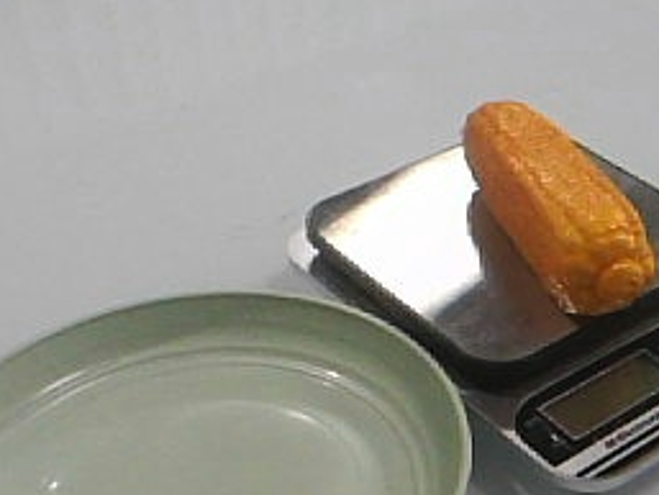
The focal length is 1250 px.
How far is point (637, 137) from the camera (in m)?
0.670
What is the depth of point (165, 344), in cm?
51.0
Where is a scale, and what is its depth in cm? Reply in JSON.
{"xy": [608, 393], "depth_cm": 46.4}
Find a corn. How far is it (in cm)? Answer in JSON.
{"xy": [575, 226], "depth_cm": 46.1}
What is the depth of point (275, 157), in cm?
66.6
